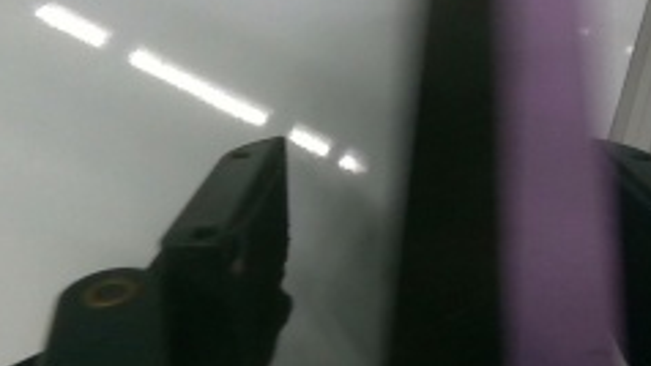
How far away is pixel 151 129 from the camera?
0.446 ft

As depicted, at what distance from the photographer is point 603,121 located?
14.3 centimetres

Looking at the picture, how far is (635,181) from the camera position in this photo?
0.075 m

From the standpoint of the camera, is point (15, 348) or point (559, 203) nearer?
point (559, 203)

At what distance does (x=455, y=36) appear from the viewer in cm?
8.4

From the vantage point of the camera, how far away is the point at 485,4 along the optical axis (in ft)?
0.276

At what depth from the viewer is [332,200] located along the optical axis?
13.3 cm

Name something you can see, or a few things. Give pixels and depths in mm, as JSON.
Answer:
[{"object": "purple-and-black whiteboard eraser", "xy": [499, 181], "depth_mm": 76}]

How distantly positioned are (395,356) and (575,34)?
5.1 centimetres

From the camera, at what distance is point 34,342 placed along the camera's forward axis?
120 mm

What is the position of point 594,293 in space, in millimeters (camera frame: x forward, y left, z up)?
(72, -34, -14)

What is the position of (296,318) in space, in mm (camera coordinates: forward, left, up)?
(124, 6, -28)

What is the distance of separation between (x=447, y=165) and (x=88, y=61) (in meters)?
0.097

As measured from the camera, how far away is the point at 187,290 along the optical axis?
0.231ft

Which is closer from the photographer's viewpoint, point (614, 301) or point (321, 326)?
point (614, 301)

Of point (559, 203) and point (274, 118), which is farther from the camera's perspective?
point (274, 118)

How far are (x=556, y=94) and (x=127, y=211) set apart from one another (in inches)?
3.58

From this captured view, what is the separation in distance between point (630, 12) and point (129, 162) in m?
0.135
